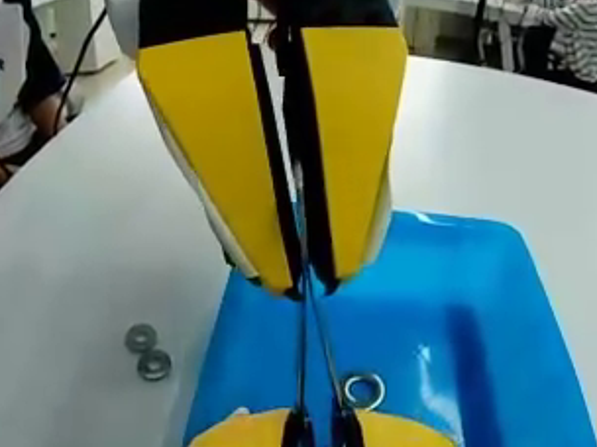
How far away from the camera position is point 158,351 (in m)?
0.18

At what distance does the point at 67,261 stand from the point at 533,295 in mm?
243

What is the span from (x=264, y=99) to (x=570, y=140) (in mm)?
457

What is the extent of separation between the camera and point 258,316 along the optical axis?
17.8cm

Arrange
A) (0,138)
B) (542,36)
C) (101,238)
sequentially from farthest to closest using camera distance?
(542,36), (0,138), (101,238)

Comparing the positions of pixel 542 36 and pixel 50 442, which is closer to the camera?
pixel 50 442

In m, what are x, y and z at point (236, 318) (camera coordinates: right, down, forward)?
(-0.023, 0.035, 0.149)

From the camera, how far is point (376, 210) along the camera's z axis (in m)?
0.07

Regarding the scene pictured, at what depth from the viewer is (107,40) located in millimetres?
2919

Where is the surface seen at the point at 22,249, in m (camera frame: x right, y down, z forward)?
(-0.179, 0.017, 0.226)

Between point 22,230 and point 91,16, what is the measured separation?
3152 mm

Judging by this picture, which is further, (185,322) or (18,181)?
(18,181)

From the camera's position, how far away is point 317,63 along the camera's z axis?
0.235ft

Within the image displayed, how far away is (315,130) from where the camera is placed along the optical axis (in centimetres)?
6.9

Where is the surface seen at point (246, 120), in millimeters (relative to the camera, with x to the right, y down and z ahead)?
(-9, -17, 67)

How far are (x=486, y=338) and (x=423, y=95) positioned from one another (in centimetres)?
35.4

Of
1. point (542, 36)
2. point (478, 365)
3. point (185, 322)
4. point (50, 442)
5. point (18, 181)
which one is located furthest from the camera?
point (542, 36)

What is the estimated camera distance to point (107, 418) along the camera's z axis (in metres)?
0.15

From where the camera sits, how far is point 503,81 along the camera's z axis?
54.4 cm

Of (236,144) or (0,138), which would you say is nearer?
(236,144)

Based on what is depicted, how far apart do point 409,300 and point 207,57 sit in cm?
16.2

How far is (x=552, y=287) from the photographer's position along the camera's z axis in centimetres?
21.5

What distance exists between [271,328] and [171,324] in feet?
0.16
